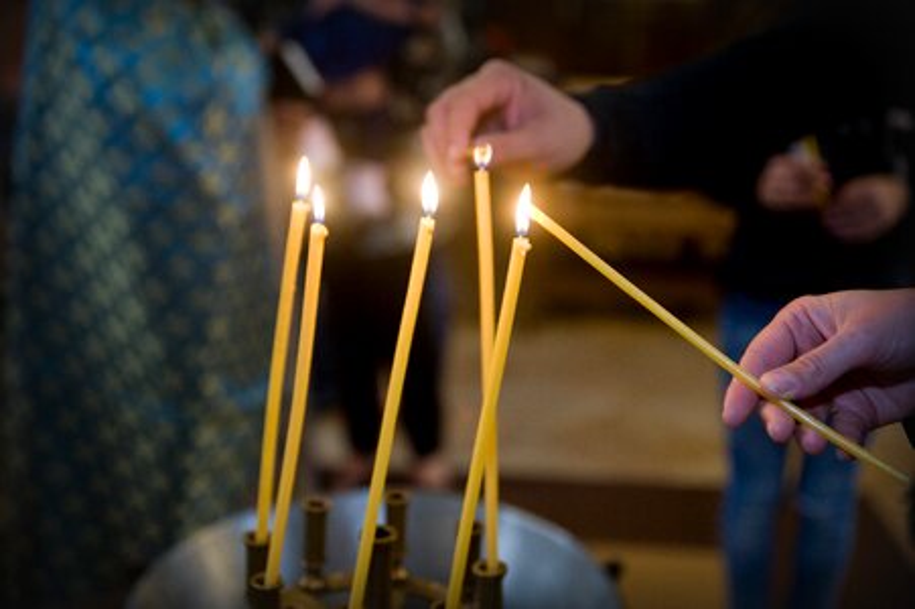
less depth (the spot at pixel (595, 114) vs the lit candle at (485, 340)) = the lit candle at (485, 340)
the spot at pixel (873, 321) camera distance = 82 centimeters
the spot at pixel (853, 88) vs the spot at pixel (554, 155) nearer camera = the spot at pixel (554, 155)
